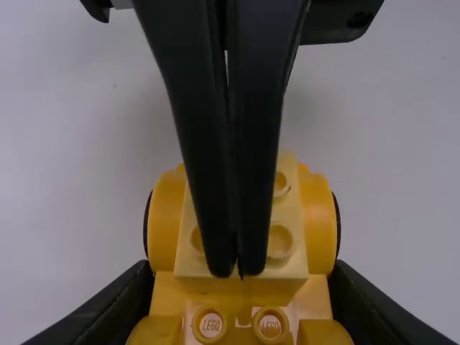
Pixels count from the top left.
(1) Distance and direction, both horizontal and vertical, from the gripper's aim to the pale yellow block at (287, 269)? In m, please. Roughly is fine.
Solution: right by 0.01 metres, then up by 0.02 metres
(2) From this vantage point, how far off is the pale yellow block at (287, 269)? In m, please. Roughly is fine.
Solution: about 0.07 metres
